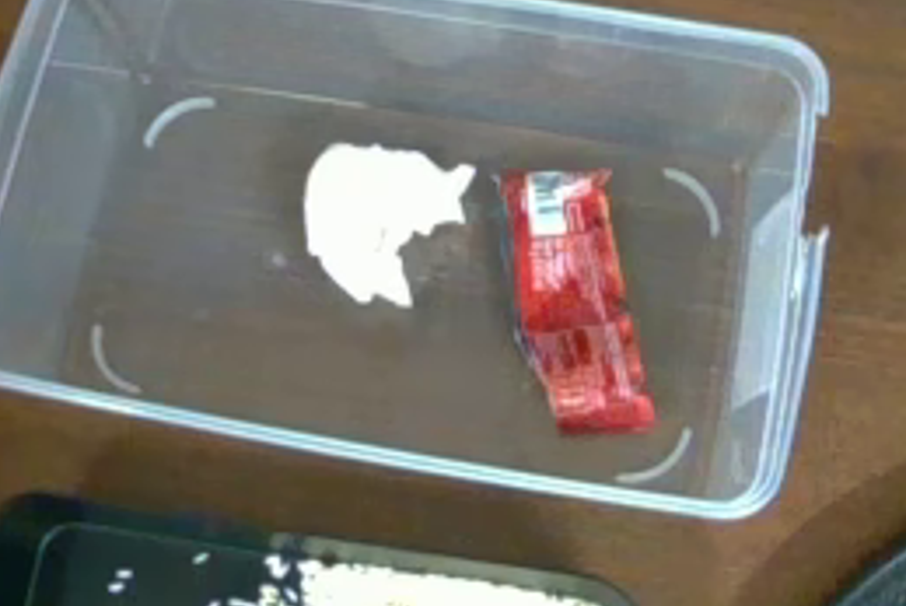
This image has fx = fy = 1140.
Assuming the axes x right, y down, z forward, what is the location of the red wrapper in cm relative to the camera?
=> (5.5, -0.9, 50.0)
quick one: x, y, z of the white paper wad from the camera in cm? axes x right, y down, z forward.
=> (-2.8, -4.5, 50.4)
